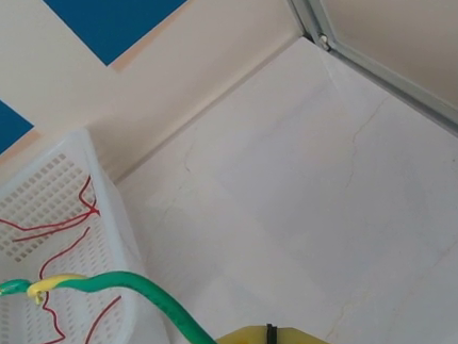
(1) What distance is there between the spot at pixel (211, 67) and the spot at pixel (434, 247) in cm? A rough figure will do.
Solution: The real-world distance between the spot at pixel (211, 67) and the spot at pixel (434, 247) is approximately 41 cm.
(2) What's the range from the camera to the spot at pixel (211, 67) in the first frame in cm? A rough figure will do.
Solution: The spot at pixel (211, 67) in the first frame appears at a camera distance of 62 cm.
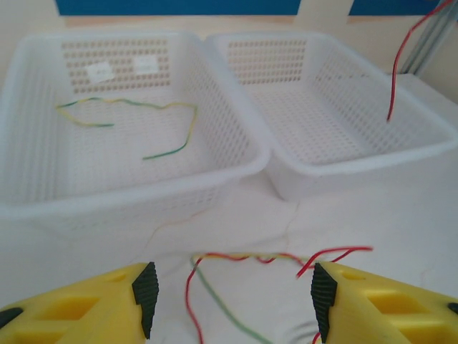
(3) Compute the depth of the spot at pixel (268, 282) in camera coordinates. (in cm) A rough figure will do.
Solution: From where the picture was taken, the spot at pixel (268, 282) is about 31 cm away.
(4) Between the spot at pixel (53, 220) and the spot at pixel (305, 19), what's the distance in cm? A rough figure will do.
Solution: The spot at pixel (53, 220) and the spot at pixel (305, 19) are 56 cm apart.
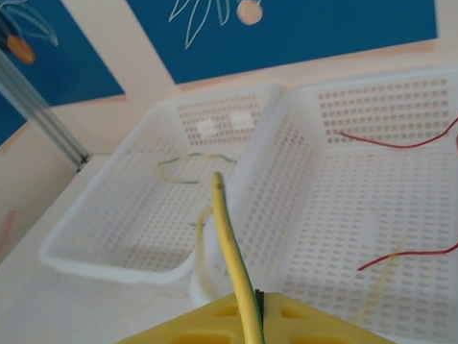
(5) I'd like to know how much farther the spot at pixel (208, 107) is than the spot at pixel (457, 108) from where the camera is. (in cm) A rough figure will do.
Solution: From the camera, the spot at pixel (208, 107) is more distant than the spot at pixel (457, 108) by 21 cm.
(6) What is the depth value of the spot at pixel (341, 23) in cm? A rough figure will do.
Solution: The spot at pixel (341, 23) lies at roughly 47 cm from the camera.
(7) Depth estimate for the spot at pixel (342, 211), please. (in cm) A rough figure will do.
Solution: From where the picture was taken, the spot at pixel (342, 211) is about 47 cm away.
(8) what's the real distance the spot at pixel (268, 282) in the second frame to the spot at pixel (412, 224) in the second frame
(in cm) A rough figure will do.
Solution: A straight line from the spot at pixel (268, 282) in the second frame to the spot at pixel (412, 224) in the second frame would be 23 cm long.
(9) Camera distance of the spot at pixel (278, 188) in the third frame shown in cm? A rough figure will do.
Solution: The z-distance from the camera to the spot at pixel (278, 188) in the third frame shown is 48 cm.
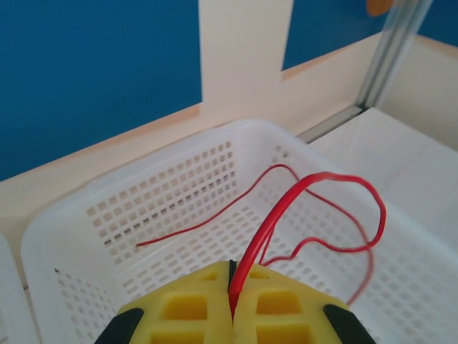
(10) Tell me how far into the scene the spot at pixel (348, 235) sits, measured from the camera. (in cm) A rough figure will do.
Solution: From where the picture was taken, the spot at pixel (348, 235) is about 27 cm away.
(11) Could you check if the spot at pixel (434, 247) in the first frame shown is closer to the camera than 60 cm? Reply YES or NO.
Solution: YES
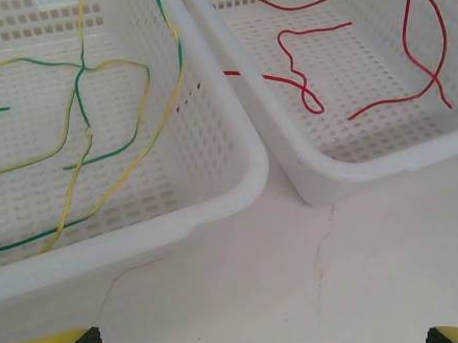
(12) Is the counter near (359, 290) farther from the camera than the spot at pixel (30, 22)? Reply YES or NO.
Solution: NO
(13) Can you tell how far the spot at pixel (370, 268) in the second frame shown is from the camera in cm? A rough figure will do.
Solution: The spot at pixel (370, 268) in the second frame shown has a depth from the camera of 33 cm.
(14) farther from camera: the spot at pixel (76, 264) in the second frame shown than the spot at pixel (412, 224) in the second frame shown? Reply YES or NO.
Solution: NO
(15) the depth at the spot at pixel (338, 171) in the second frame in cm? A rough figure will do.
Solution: The distance from the camera to the spot at pixel (338, 171) in the second frame is 29 cm.
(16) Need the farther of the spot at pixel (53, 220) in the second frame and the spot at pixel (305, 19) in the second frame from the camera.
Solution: From the camera's viewpoint, the farther of the spot at pixel (53, 220) in the second frame and the spot at pixel (305, 19) in the second frame is the spot at pixel (305, 19) in the second frame.
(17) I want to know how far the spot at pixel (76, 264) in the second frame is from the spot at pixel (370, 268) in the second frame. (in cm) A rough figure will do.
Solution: From the spot at pixel (76, 264) in the second frame to the spot at pixel (370, 268) in the second frame it is 33 cm.
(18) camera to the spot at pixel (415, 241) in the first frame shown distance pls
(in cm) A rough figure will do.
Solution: Seen from the camera, the spot at pixel (415, 241) in the first frame shown lies at a depth of 34 cm.
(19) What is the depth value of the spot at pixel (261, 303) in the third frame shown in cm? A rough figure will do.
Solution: The estimated depth of the spot at pixel (261, 303) in the third frame shown from the camera is 8 cm.
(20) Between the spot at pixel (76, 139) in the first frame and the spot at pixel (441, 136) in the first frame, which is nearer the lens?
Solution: Of the two, the spot at pixel (441, 136) in the first frame and the spot at pixel (76, 139) in the first frame, the one nearest the camera is the spot at pixel (441, 136) in the first frame.
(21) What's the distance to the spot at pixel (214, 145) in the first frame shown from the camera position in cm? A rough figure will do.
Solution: The scene depth at the spot at pixel (214, 145) in the first frame shown is 56 cm.
